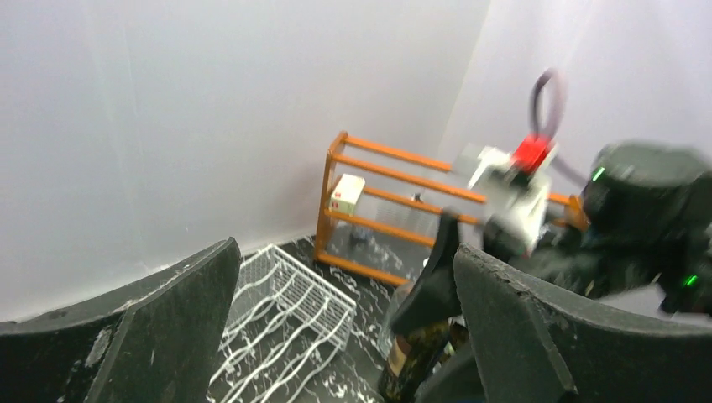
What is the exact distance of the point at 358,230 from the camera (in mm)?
942

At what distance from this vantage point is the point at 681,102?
619mm

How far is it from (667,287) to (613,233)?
0.069m

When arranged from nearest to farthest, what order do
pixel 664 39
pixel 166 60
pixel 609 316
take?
pixel 609 316 < pixel 166 60 < pixel 664 39

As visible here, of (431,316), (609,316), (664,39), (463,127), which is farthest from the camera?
(463,127)

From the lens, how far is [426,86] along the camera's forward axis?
3.036 feet

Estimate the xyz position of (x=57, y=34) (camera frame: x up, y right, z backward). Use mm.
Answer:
(231, -394, -484)

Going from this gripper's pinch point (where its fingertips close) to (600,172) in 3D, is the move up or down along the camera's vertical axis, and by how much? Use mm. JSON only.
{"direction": "up", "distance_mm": 40}

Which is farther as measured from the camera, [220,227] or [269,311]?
[220,227]

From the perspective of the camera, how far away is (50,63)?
0.498 metres

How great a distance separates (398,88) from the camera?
87.9 cm

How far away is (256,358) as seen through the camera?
65.9 cm

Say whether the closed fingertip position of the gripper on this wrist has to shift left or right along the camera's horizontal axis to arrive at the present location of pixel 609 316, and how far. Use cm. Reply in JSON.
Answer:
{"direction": "right", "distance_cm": 5.6}

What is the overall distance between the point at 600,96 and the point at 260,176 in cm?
71.8

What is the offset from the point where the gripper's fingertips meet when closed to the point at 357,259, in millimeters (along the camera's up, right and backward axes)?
(-118, 22, -755)

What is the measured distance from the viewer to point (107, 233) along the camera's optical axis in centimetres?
67.6

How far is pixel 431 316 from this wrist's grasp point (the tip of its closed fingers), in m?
0.209

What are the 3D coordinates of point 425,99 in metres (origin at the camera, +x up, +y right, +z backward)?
(0.277, 0.199, -0.952)

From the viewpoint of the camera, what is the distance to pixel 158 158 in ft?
2.146

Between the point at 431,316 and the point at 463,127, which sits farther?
the point at 463,127

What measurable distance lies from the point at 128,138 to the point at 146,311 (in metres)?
0.632

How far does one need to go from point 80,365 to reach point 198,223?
2.511ft

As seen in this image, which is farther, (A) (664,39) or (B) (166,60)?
(A) (664,39)

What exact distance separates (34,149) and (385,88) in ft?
2.207

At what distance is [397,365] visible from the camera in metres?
0.576

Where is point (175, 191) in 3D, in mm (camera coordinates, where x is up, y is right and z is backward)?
(28, -340, -708)

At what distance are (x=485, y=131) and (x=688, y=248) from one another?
74.0 centimetres
